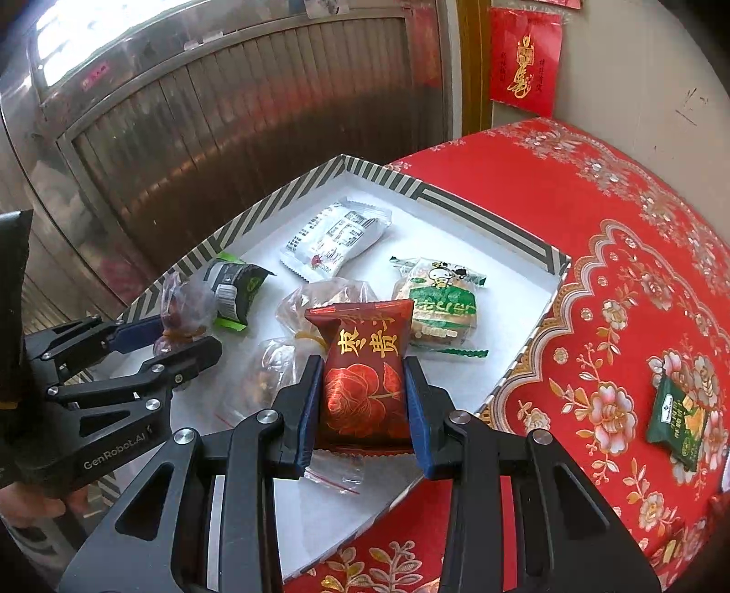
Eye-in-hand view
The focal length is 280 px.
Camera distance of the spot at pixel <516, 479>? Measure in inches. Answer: ~2.4 in.
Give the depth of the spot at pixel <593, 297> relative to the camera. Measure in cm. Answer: ~16.0 cm.
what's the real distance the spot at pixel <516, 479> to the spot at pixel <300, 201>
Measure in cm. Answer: ~25.3 cm.
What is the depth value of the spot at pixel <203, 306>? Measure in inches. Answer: ~6.2 in.
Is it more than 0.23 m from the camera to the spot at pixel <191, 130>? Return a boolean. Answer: True
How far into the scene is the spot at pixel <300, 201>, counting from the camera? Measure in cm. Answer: ~24.4 cm.
